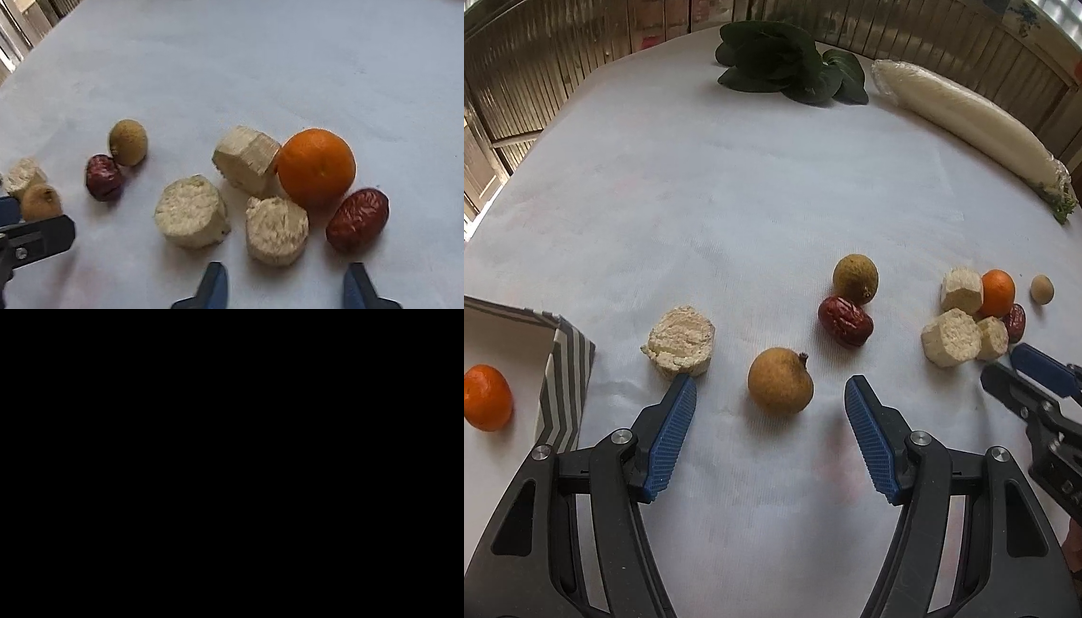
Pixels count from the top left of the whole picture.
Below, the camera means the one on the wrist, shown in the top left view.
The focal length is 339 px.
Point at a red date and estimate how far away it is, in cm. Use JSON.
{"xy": [356, 218], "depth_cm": 12.5}
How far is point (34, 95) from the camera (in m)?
0.249
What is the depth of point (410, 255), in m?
0.128
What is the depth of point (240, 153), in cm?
13.7
